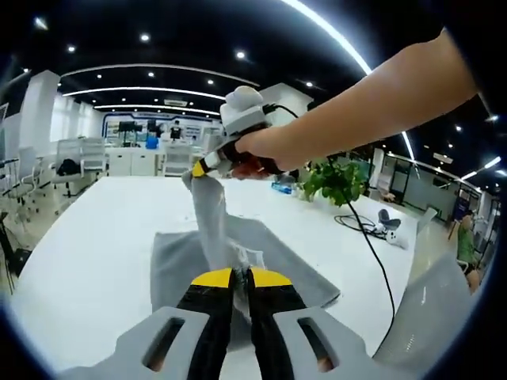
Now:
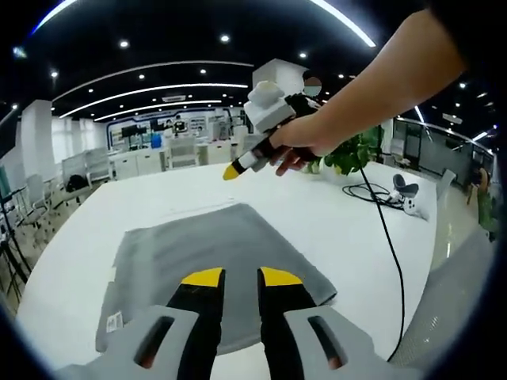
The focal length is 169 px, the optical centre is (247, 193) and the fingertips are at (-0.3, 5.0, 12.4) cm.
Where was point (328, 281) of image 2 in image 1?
[333, 286]
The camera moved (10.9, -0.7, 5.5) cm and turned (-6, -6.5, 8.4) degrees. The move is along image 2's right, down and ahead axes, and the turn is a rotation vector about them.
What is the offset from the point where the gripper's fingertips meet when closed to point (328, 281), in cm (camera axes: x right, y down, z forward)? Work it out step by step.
In image 1: (333, 286)
Lens distortion: too large to triangulate
Depth by eye ≈ 23.8 cm
Right of the camera ≈ 13.9 cm
Down from the camera ≈ 15.2 cm
From the fingertips = (right, down, depth) - fingertips = (13.9, 15.2, 23.8) - (-0.3, 5.0, 12.4) = (14.2, 10.2, 11.4) cm
Between the fingers? no
